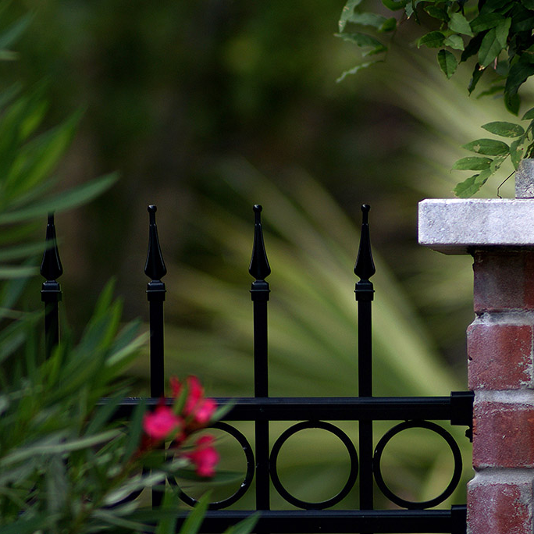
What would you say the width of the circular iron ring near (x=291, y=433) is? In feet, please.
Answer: 0.3 feet.
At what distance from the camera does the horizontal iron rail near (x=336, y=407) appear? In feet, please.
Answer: 4.5 feet.
